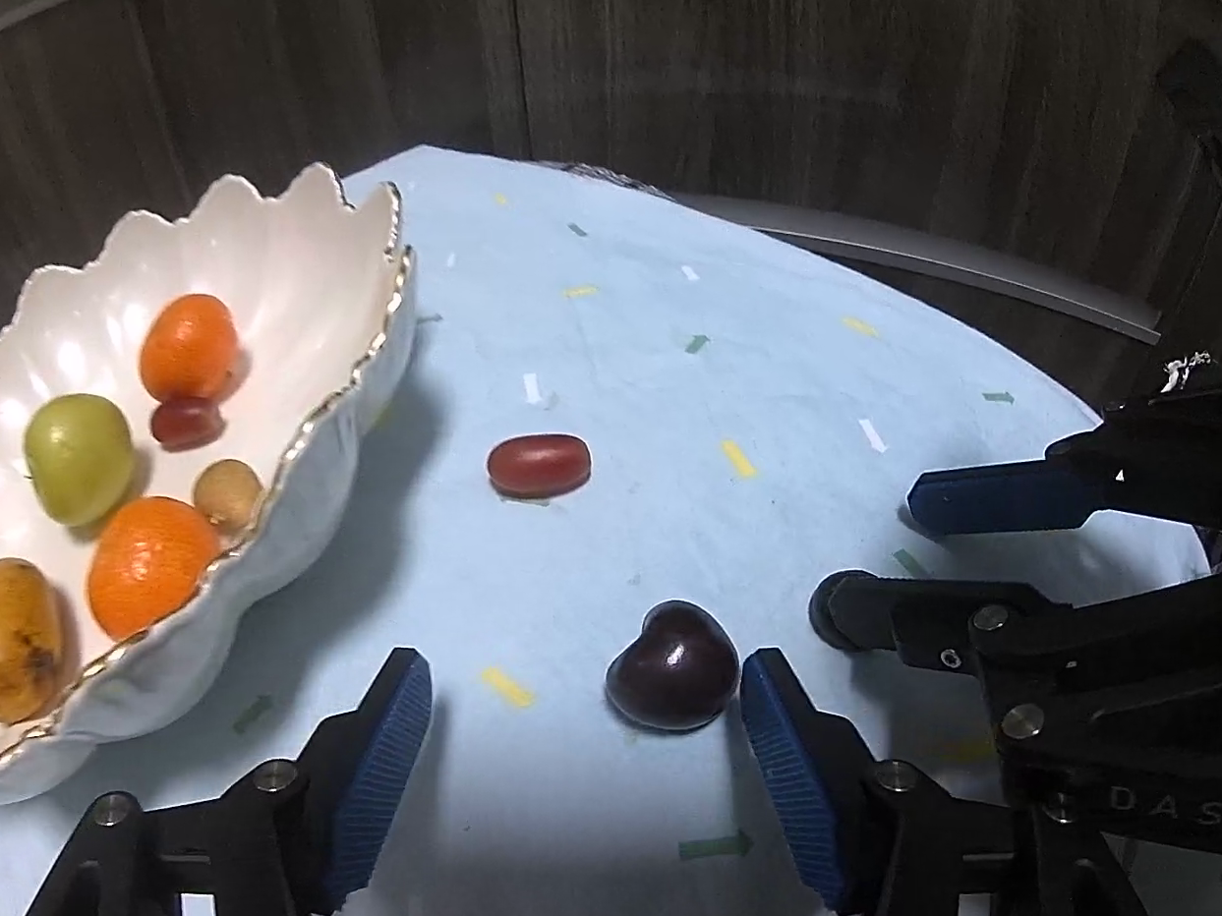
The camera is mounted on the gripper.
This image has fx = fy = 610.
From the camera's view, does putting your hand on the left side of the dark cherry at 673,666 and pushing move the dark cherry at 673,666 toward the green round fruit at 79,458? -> no
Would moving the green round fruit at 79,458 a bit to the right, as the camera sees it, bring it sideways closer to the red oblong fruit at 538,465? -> yes
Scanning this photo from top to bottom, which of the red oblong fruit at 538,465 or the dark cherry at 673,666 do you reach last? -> the dark cherry
